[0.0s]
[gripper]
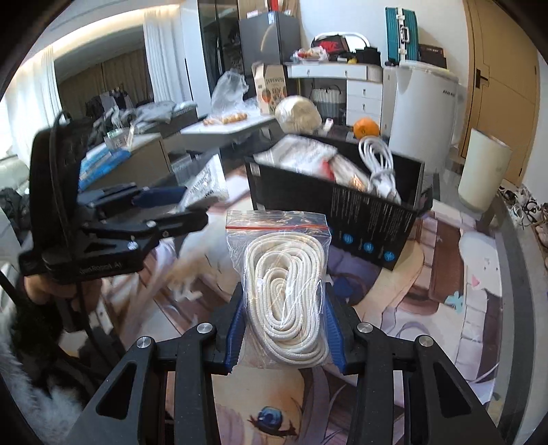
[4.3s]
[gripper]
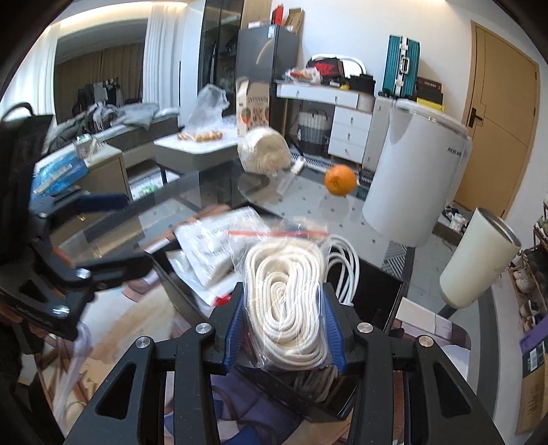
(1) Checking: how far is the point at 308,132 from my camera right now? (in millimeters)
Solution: About 1929mm
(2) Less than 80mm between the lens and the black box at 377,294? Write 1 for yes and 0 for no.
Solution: 0
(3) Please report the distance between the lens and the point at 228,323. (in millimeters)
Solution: About 85mm
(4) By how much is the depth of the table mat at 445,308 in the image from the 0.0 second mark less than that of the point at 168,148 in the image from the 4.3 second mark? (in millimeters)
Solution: 824mm
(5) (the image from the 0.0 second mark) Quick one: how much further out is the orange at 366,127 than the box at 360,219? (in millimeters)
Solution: About 241mm
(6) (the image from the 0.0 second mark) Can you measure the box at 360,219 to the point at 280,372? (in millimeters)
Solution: About 139mm
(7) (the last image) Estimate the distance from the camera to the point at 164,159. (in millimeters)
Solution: About 1050mm
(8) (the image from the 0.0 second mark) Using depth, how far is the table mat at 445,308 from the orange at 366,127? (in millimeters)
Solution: About 420mm
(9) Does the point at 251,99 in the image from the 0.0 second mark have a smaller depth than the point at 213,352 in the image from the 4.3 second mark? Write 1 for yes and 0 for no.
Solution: 0
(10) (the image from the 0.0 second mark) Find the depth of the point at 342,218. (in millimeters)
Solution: About 183mm
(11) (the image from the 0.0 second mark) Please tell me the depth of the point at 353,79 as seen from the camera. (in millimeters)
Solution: About 1435mm
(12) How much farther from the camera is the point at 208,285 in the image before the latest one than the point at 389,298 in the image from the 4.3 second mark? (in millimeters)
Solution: 33mm
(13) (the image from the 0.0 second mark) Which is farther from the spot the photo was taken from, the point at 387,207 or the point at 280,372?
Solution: The point at 387,207
